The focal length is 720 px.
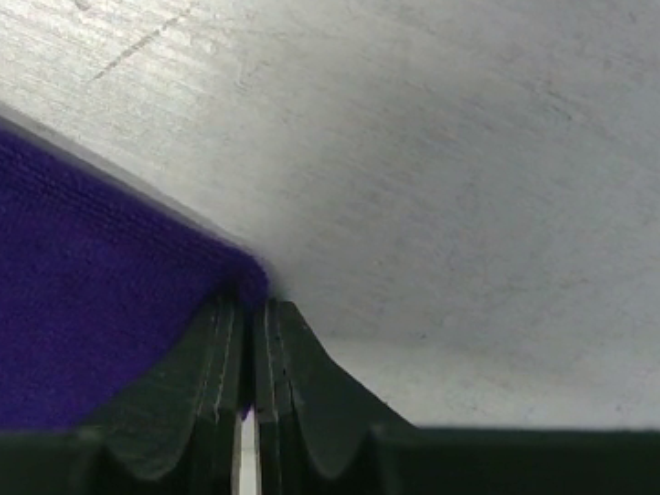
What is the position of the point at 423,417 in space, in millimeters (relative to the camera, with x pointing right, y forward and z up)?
(21, 167, -38)

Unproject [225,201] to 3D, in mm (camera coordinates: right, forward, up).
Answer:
(-20, 136, 9)

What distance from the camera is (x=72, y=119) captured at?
127 millimetres

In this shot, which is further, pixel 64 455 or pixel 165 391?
pixel 165 391

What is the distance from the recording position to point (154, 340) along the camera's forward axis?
152 mm

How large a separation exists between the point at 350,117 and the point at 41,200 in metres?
0.06

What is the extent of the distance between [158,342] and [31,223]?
0.122 feet

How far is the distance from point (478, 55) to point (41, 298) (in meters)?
0.10

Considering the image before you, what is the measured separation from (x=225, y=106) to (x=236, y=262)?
0.107 ft

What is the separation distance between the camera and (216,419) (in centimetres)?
8.4

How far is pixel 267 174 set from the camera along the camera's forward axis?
0.13 metres

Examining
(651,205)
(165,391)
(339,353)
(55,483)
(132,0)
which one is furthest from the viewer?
(339,353)

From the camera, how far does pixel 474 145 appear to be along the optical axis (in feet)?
0.42

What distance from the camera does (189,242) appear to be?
0.457ft

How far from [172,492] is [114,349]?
4.69 inches

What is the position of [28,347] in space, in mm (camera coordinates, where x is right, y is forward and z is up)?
(-66, 154, -22)

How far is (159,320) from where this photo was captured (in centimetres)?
15.0

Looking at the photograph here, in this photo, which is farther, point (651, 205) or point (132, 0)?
point (651, 205)

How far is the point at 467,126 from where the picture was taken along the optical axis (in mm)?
127

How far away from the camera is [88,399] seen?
0.16 meters

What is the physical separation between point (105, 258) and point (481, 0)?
84 millimetres

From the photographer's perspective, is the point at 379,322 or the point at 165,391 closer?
the point at 165,391

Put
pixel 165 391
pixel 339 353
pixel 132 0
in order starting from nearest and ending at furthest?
pixel 165 391
pixel 132 0
pixel 339 353
